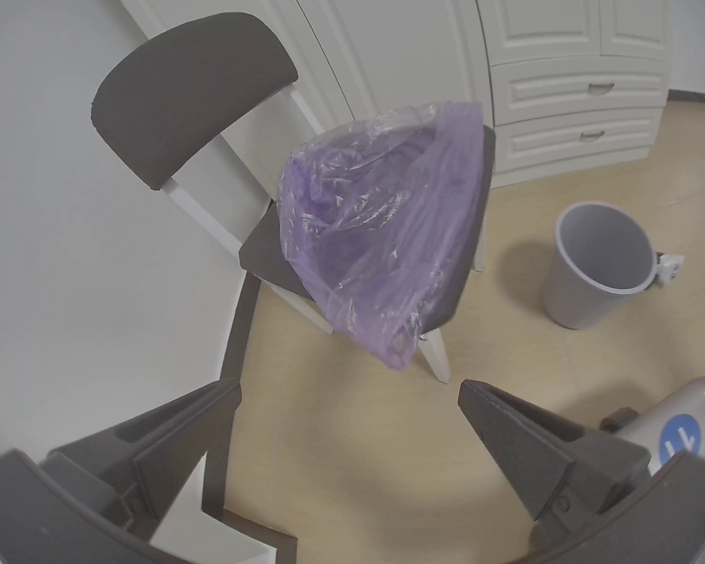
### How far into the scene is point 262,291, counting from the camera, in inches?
Close to 39.1 in.

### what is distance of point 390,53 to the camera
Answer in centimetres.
I'd estimate 44.9 cm.

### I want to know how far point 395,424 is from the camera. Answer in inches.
22.0 in or so.

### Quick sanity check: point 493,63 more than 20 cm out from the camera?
Yes.

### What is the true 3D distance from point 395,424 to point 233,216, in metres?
About 0.925 m apart.

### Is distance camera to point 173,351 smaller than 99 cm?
Yes.

